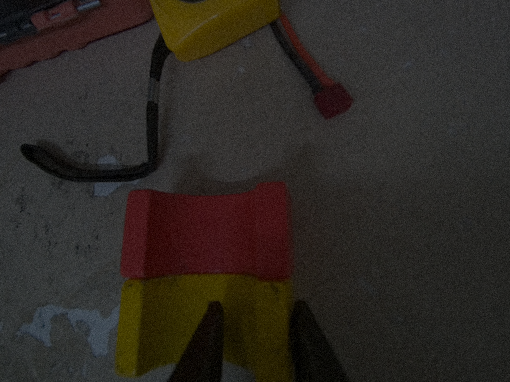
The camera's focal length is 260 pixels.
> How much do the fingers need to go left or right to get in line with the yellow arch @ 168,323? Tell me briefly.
3.2 centimetres left, more or less.
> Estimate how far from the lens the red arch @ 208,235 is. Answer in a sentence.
It's about 10.1 centimetres away.
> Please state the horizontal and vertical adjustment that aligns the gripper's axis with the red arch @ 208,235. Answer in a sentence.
Go 1.8 centimetres left and 2.1 centimetres up.
